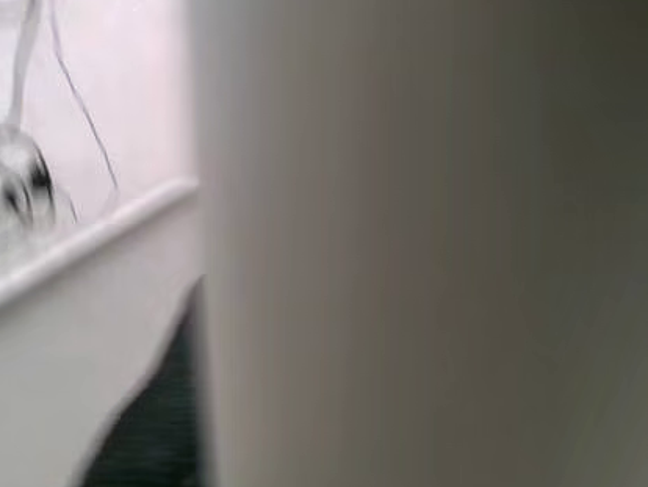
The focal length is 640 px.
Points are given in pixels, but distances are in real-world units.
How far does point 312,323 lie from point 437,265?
0.01 meters

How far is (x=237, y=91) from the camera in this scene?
5.1cm

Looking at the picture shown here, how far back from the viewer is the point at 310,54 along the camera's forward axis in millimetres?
48

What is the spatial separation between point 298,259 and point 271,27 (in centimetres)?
1.9

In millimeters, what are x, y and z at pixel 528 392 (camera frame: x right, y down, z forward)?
(18, 13, 55)

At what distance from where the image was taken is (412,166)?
49 millimetres

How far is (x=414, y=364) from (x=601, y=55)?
0.094 ft

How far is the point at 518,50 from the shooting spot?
45 mm

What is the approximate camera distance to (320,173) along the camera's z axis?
5.1 centimetres

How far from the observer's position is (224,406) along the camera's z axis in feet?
0.20

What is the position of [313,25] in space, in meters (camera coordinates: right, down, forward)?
(-0.001, -0.016, 0.048)

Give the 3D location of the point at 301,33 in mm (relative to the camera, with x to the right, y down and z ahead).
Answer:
(-2, -16, 48)

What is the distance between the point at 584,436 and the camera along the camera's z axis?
56mm

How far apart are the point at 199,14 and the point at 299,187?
16mm

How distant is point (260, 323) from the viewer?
0.06 meters

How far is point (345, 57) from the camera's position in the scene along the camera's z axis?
0.156 ft
